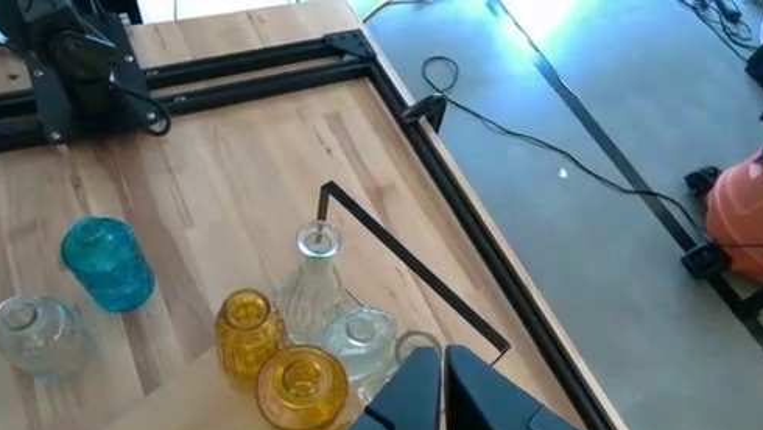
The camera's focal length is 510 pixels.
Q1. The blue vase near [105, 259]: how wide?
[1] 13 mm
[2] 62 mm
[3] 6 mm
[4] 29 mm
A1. [2] 62 mm

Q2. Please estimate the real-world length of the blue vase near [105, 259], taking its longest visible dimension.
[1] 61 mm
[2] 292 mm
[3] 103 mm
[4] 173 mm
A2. [3] 103 mm

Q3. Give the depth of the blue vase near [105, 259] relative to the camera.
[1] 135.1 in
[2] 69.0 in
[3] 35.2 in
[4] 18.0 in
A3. [4] 18.0 in

